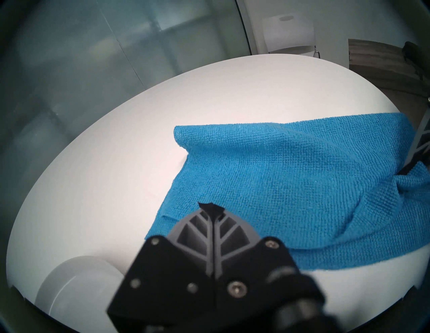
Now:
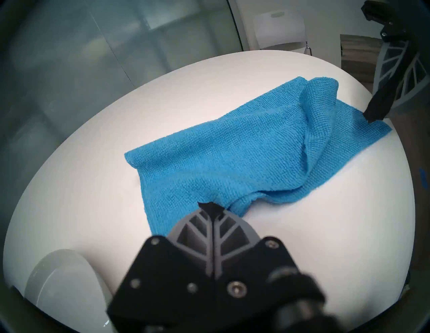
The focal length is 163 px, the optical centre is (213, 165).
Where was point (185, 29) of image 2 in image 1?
[194, 31]
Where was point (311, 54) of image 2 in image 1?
[320, 57]
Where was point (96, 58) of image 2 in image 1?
[106, 58]
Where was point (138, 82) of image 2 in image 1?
[148, 83]
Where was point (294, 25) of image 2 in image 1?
[303, 29]
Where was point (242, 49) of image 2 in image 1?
[250, 52]
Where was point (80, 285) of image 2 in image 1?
[102, 296]
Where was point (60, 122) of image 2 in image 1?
[69, 121]
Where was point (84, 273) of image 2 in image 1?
[105, 282]
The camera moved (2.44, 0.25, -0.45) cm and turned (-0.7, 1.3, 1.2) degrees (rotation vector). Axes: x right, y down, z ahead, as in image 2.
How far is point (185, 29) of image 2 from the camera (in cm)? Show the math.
Match in image 1: (194, 31)
Lens distortion: too large to triangulate
Depth by eye ~ 102.9 cm
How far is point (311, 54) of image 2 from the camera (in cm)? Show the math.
Match in image 1: (320, 57)
Lens distortion: too large to triangulate
Depth by eye ~ 133.3 cm
